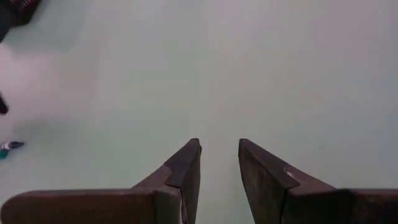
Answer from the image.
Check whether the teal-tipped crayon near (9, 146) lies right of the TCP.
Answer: no
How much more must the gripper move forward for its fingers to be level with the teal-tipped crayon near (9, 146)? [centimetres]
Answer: 10.7
